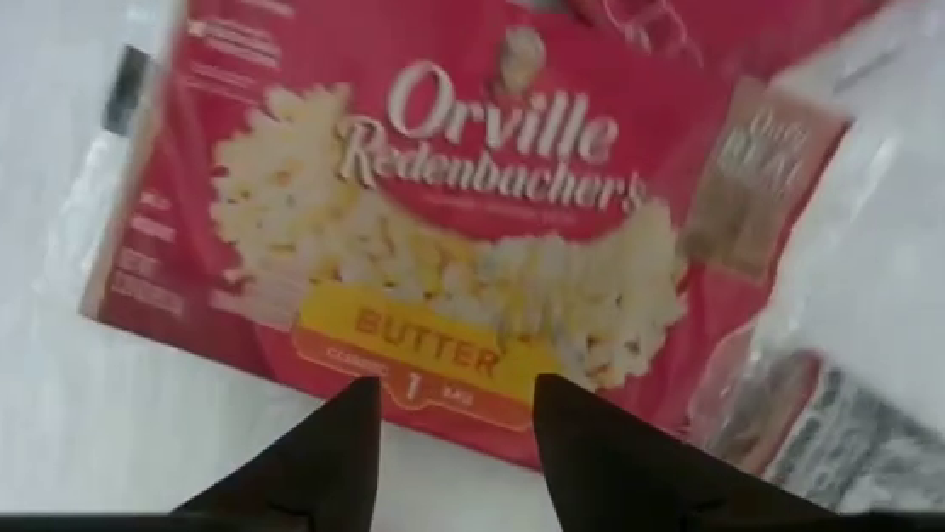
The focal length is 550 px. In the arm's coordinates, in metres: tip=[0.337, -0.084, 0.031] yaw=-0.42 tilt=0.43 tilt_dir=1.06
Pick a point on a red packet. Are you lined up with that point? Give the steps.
Red packet: at (437, 238)
Where the gripper would land: (449, 400)
Gap right in the picture: about -0.003 m
Gap up in the picture: about 0.037 m
Picture right, in the arm's axes = (cos(yaw), sin(yaw)) = (cos(-0.42), sin(-0.42)) = (0.913, -0.408)
Picture up, in the arm's axes = (-sin(yaw), cos(yaw)) = (0.408, 0.913)
Move = gap right * picture right + gap up * picture up = -0.003 * (0.913, -0.408) + 0.037 * (0.408, 0.913) = (0.012, 0.035) m
Goal = tip + move = (0.337, -0.084) + (0.012, 0.035) = (0.349, -0.049) m
Distance to move = sqrt(0.012^2 + 0.035^2) = 0.037 m
Lined up (within 0.02 m)? 0.037 >= 0.02, so no
